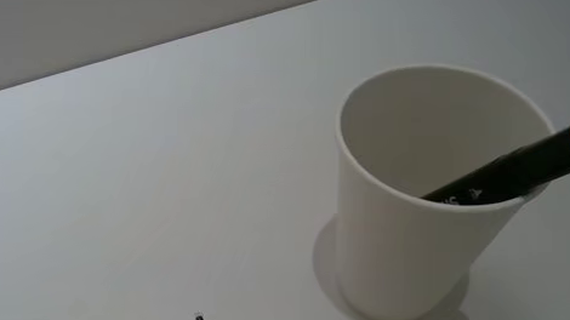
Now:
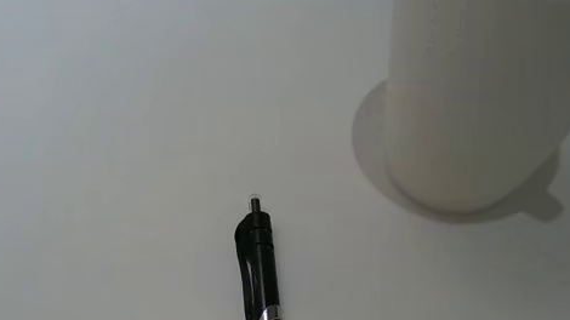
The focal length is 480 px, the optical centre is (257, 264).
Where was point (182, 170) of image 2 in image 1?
[178, 280]
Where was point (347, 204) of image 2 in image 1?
[307, 313]
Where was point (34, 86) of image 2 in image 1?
[60, 206]
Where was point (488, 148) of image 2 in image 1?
[405, 282]
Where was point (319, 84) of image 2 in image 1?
[288, 215]
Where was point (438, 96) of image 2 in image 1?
[368, 247]
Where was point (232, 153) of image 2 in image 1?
[218, 268]
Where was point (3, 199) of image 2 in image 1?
[29, 298]
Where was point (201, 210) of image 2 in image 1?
[192, 314]
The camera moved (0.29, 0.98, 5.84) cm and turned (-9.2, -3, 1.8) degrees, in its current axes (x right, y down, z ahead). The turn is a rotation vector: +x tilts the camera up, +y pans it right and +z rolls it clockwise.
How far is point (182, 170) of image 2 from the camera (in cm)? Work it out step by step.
Same point in image 1: (178, 280)
Lens distortion: small
Without the rotation = (178, 280) rotated by (9.2, 3, -1.8) degrees = (203, 205)
Disparity in y = 205 - 170 = 35 px
Pixels from centre = 205 - 264 = -59 px
Depth = (focal length * move down - pixels from centre * move ahead) / disparity = (480 * 0.98 - (-59) * 5.84) / 35 = (470.4 - (-344.56)) / 35 = 814.96 / 35 = 23.3 cm
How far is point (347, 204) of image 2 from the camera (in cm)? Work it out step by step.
Same point in image 1: (307, 313)
Lens distortion: small
Without the rotation = (307, 313) rotated by (9.2, 3, -1.8) degrees = (333, 234)
Disparity in y = 234 - 204 = 30 px
Pixels from centre = 234 - 264 = -30 px
Depth = (focal length * move down - pixels from centre * move ahead) / disparity = (480 * 0.98 - (-30) * 5.84) / 30 = (470.4 - (-175.2)) / 30 = 645.6 / 30 = 21.5 cm
